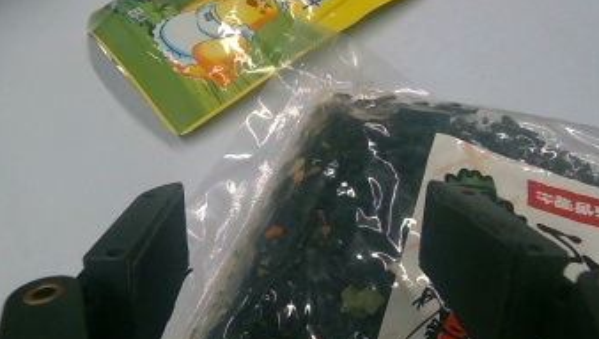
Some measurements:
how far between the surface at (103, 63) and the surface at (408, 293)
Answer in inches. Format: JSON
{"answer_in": 8.8}

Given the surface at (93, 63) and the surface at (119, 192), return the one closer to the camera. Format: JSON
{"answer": "surface at (119, 192)"}

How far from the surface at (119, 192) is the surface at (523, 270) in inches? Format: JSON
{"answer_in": 6.6}

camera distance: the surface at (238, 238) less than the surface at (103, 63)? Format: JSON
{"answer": true}

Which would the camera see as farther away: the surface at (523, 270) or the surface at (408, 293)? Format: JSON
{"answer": "surface at (408, 293)"}

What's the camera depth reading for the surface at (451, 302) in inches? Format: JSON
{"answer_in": 3.5}

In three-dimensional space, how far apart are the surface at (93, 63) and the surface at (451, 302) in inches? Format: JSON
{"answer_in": 9.5}

